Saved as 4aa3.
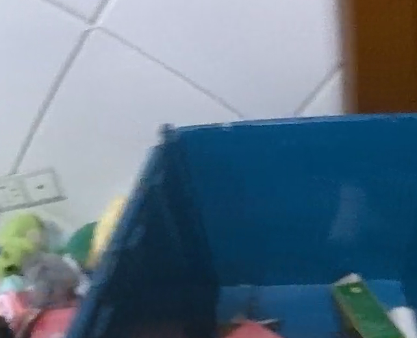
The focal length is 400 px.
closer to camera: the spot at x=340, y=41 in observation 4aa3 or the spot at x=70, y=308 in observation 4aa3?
The spot at x=70, y=308 in observation 4aa3 is in front.
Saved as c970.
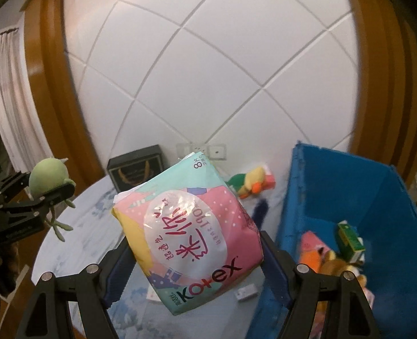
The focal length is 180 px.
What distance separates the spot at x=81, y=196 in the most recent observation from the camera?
It's about 86.5 cm away.
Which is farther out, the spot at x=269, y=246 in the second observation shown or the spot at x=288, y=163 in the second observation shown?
The more distant is the spot at x=288, y=163 in the second observation shown.
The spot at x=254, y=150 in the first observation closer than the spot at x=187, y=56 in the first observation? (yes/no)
Yes
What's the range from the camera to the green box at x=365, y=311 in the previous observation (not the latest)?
It's roughly 50.1 cm from the lens.
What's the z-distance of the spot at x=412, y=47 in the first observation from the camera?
That's 60.6 cm.
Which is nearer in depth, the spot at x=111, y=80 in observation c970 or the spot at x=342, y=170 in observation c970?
the spot at x=342, y=170 in observation c970
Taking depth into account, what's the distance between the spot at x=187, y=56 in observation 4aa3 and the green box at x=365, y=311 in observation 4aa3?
I get 52.3 cm.
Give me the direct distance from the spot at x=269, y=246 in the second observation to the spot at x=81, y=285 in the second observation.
That's roughly 10.0 cm.
